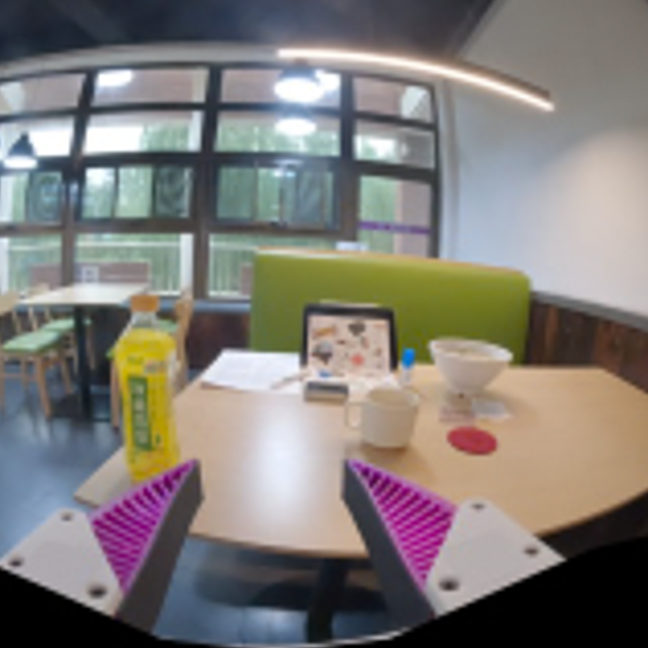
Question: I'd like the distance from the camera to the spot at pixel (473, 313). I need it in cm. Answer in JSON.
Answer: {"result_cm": 145.4}

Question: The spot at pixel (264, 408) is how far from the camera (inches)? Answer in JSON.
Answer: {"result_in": 24.7}

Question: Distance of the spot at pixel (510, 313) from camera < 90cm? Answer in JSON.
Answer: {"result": false}

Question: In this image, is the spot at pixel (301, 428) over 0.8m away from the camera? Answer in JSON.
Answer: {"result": false}

